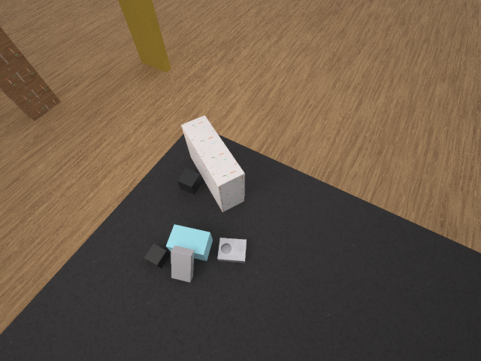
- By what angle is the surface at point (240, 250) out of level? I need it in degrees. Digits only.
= 0
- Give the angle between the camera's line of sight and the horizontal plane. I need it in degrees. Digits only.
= 59
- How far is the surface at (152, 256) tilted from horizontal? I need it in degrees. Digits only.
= 0
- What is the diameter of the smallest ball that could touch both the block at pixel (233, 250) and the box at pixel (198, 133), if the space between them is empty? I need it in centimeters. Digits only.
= 9.0
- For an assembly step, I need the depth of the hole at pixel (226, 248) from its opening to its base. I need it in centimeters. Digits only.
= 1.8
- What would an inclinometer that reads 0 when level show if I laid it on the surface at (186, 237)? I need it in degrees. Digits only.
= 0
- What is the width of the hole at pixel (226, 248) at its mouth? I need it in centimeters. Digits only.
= 3.1
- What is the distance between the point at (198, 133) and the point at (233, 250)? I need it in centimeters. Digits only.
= 35.8
